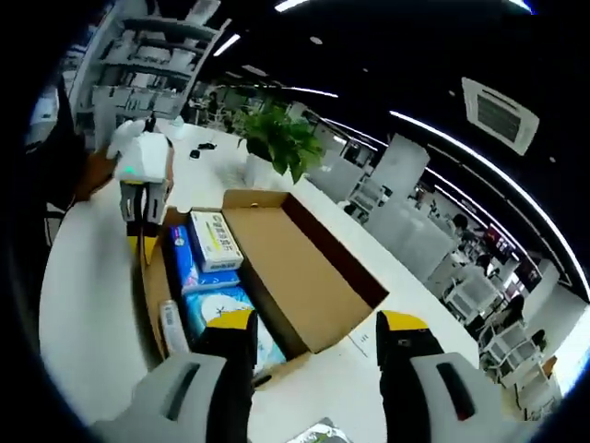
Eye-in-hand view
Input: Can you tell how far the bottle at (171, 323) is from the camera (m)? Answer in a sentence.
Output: The depth is 0.175 m.
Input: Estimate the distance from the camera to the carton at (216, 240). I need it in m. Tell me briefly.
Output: Maybe 0.273 m.
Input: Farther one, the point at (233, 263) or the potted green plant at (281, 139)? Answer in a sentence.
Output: That would be the potted green plant at (281, 139).
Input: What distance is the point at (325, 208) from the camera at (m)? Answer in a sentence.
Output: It's about 1.001 m away.
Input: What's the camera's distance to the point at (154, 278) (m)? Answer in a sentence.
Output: Its depth is about 0.232 m.
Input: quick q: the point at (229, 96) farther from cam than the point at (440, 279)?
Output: yes
